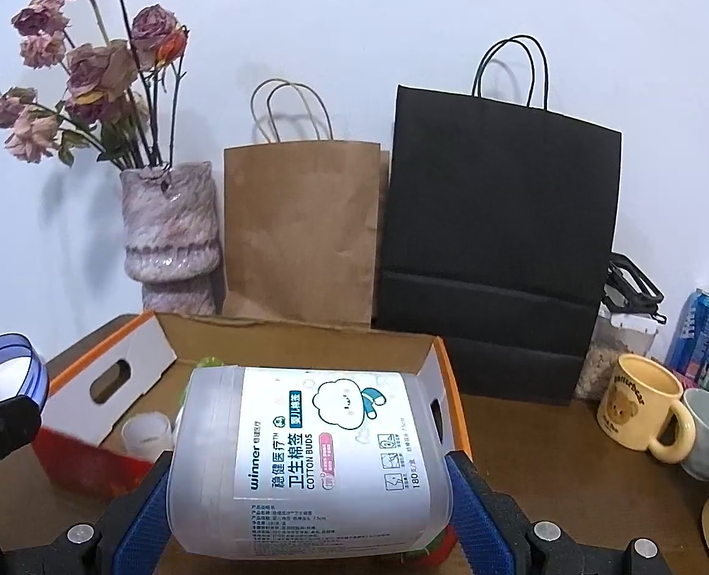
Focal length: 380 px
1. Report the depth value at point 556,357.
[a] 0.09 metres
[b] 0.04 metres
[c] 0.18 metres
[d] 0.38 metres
d
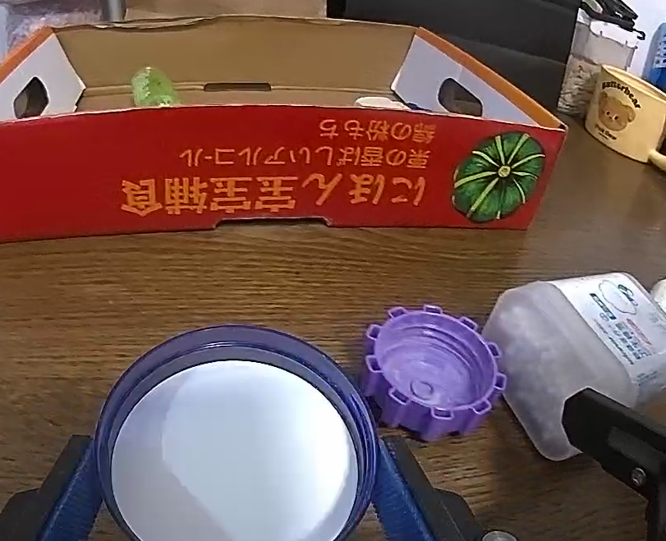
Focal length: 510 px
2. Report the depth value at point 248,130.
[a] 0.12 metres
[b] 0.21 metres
b
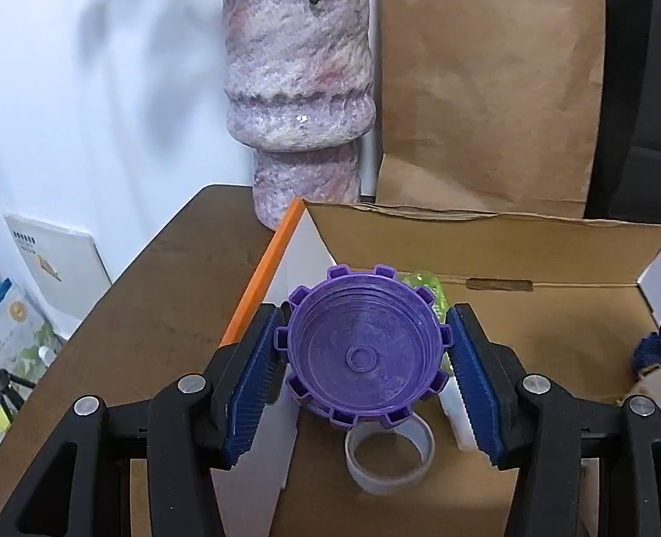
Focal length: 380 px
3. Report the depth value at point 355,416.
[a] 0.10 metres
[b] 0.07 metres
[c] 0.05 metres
a
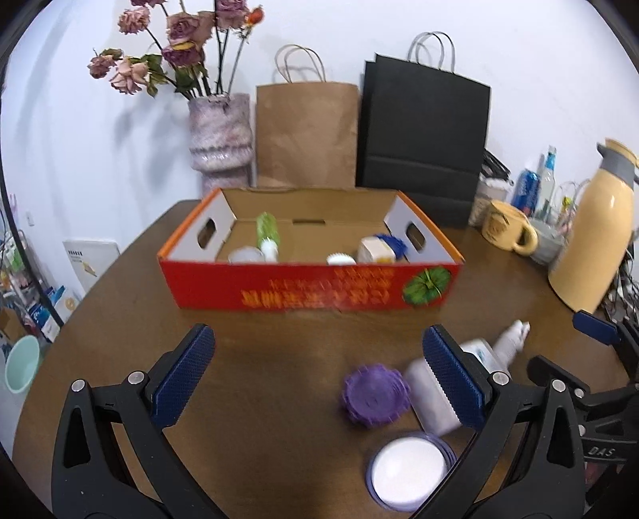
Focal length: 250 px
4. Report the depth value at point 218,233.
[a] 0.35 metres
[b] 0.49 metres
a
